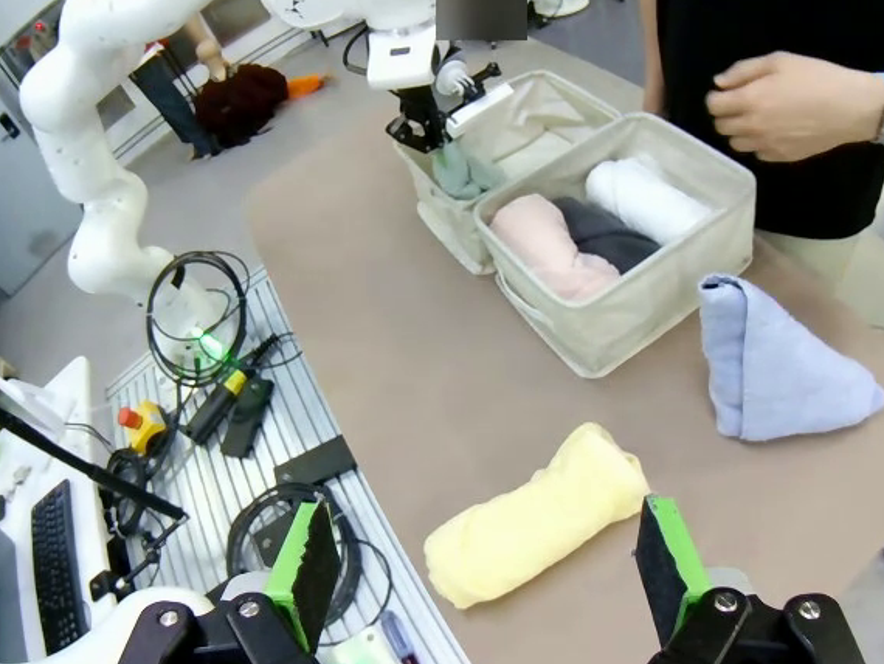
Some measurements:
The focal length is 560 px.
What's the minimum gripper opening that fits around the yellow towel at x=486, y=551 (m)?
Around 0.079 m across.

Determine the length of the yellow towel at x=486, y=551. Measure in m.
Roughly 0.229 m.

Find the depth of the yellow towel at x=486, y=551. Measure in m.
That's 0.498 m.

